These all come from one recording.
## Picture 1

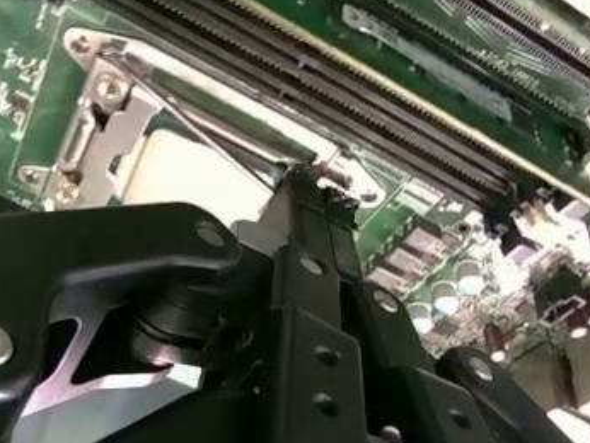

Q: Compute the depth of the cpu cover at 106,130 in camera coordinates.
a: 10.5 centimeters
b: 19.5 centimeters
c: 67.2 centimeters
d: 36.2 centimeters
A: b
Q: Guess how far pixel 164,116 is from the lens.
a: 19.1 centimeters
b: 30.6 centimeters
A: a
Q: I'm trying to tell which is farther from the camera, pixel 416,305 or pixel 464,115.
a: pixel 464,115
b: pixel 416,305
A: b
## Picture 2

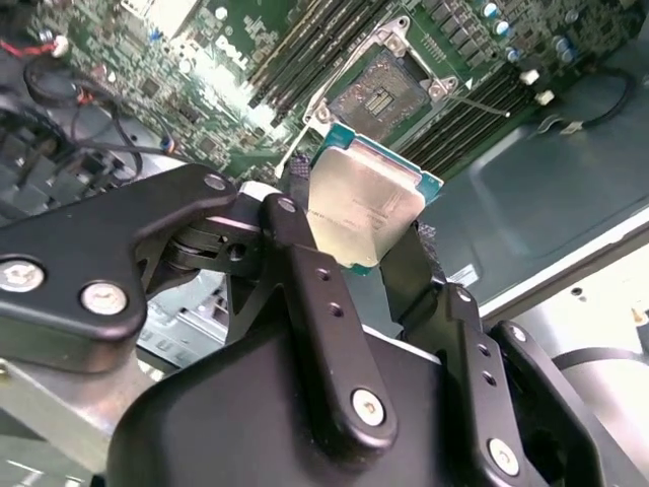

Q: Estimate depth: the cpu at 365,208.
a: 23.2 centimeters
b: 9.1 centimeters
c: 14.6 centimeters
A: c
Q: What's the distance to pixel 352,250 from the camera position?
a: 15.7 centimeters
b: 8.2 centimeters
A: a
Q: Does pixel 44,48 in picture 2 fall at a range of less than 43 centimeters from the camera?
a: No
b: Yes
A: b
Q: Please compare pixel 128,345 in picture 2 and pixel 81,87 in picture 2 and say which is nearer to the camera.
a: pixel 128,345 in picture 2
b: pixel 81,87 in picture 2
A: a
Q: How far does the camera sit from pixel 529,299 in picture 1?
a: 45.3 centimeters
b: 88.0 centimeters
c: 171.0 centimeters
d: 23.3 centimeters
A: d
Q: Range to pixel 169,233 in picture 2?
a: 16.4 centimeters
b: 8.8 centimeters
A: b
